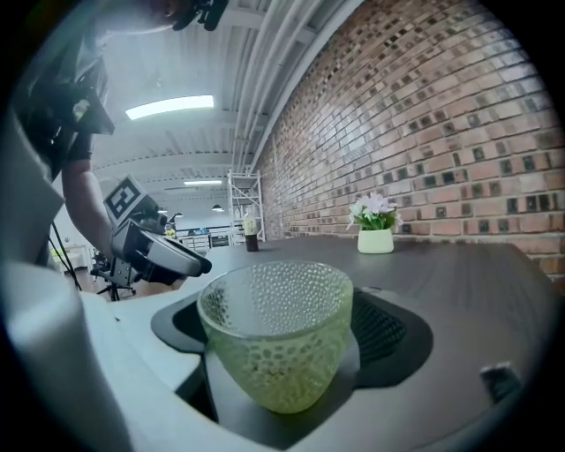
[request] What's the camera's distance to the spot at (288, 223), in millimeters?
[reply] 1595 mm
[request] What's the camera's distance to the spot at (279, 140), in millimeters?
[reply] 1608 mm
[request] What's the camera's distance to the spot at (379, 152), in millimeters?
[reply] 526 mm
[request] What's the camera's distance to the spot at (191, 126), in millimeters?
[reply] 1685 mm
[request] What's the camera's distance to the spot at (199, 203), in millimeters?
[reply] 4503 mm
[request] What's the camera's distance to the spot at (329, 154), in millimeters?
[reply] 848 mm
